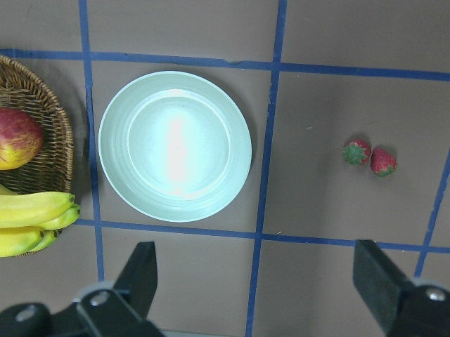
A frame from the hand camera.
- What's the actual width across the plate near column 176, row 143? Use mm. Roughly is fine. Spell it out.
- one hundred ninety-four millimetres
